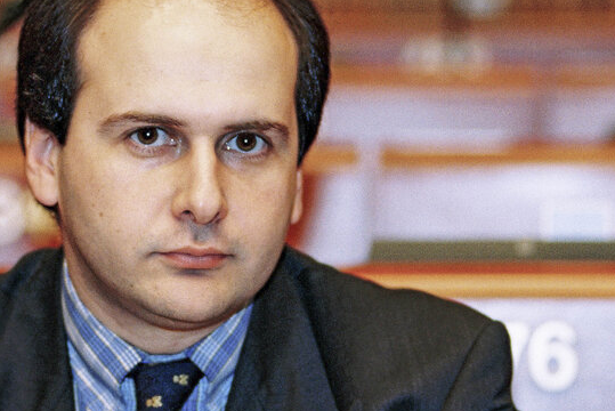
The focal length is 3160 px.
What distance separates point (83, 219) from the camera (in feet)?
9.97

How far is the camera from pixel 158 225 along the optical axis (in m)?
2.94

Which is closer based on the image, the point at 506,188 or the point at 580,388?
the point at 580,388

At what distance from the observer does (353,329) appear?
3181mm

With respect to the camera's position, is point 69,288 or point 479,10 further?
point 479,10

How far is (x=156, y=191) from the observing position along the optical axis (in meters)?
2.94

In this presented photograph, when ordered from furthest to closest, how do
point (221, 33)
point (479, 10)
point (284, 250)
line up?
point (479, 10) > point (284, 250) > point (221, 33)

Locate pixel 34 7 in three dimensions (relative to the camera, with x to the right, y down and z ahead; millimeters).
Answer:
(-288, -209, 3330)

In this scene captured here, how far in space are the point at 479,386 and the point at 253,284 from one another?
0.81 feet

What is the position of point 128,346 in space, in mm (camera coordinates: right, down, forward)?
(-185, 146, 3263)

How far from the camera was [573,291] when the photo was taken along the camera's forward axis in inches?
139

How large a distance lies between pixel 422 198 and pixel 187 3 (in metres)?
2.04

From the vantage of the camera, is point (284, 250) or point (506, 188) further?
point (506, 188)

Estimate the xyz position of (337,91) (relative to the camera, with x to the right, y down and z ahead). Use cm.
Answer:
(7, -25, 704)

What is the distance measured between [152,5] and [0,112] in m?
4.15

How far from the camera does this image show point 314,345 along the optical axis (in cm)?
321

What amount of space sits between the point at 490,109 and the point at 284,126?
404 centimetres

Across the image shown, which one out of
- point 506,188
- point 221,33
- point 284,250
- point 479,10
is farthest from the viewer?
point 479,10

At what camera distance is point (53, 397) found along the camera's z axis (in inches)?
123

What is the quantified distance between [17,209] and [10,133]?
56 centimetres

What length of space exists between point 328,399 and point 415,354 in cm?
10

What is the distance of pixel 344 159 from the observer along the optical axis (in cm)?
514

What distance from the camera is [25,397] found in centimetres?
311
